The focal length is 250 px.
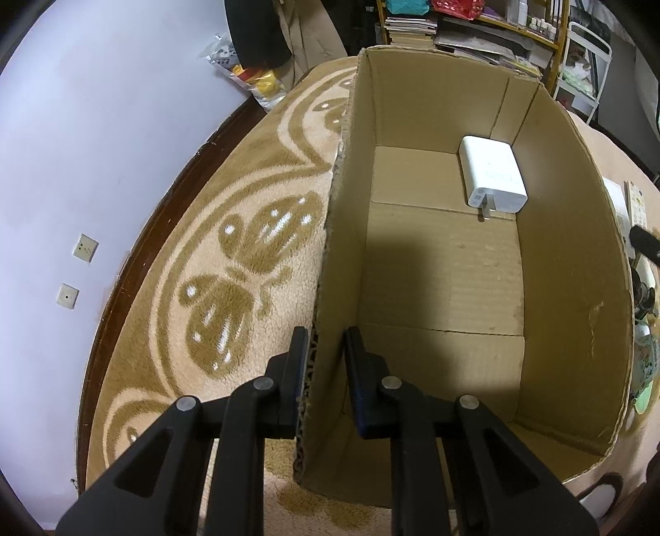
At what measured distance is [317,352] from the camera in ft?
0.270

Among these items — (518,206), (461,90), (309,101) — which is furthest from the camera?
(309,101)

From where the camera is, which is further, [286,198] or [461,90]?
[286,198]

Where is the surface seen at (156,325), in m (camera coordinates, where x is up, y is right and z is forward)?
(-0.064, -0.193, 0.239)

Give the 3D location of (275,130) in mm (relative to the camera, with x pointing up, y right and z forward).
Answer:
(192, -70, 309)

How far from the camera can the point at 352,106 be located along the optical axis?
10.8 centimetres

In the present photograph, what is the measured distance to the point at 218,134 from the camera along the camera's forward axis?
94.6 centimetres

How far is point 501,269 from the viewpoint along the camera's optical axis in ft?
0.543

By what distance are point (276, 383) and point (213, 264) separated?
199 mm

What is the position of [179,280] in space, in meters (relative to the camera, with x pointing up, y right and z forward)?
(-0.013, -0.163, 0.251)

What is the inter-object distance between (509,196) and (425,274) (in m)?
0.098

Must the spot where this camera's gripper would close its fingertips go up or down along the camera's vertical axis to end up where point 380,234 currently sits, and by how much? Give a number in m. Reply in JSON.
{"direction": "up", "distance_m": 0.062}

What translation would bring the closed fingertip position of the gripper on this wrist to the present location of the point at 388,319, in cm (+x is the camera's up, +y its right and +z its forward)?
(-0.1, 4.5, 4.5)

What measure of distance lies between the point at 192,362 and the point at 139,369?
95 mm

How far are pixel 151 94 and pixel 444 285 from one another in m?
1.051

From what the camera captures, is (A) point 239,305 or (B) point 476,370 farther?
(A) point 239,305

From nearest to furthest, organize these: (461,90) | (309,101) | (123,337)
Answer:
(461,90), (123,337), (309,101)

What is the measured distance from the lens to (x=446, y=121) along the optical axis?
17.5 centimetres

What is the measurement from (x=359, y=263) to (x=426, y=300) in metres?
0.059

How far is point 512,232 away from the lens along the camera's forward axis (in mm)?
172

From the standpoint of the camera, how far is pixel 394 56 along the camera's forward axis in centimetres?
12.9

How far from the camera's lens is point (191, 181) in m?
0.940

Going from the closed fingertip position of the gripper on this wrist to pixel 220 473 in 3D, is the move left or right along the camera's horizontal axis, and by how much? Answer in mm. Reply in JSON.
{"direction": "left", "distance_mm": 24}

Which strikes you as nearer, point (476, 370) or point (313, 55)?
point (476, 370)

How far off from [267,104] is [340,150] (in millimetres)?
1093

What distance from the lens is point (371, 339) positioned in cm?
17.3

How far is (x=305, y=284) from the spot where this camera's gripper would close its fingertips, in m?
0.083
